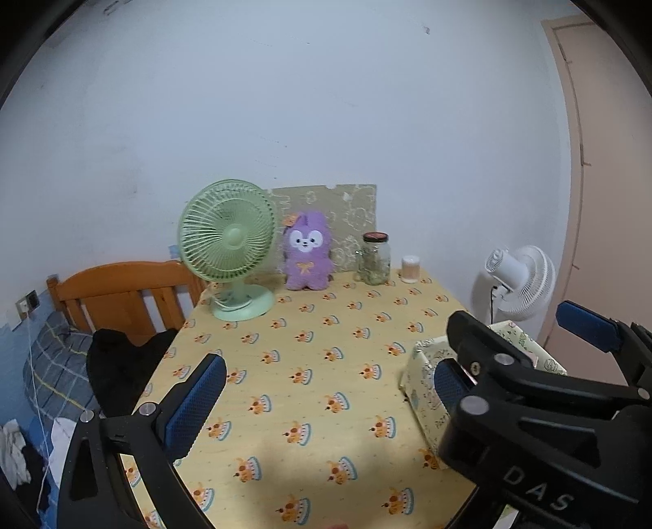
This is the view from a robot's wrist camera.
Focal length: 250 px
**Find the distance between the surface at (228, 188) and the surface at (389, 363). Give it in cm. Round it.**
44

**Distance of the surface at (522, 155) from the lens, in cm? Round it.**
70

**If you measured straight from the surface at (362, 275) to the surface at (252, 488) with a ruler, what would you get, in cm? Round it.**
62

